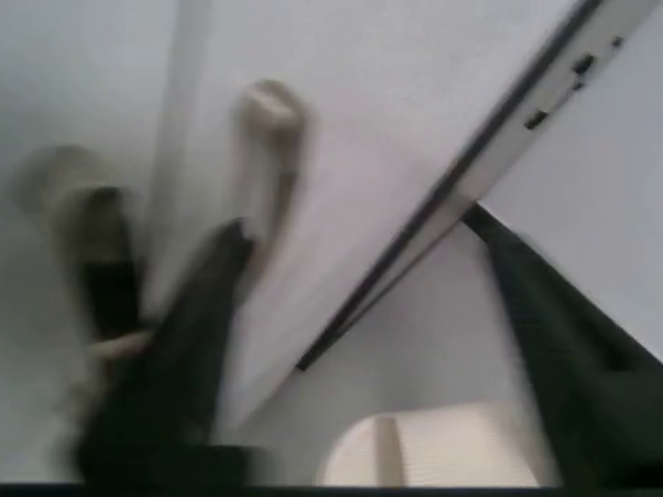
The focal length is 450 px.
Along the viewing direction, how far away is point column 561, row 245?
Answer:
about 123.6 cm
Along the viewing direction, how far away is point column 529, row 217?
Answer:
about 125.2 cm
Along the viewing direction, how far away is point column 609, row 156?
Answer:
about 105.4 cm
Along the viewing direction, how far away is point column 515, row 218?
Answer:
about 127.4 cm
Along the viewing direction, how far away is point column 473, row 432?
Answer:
about 29.5 cm
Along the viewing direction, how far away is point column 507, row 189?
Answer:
about 124.9 cm
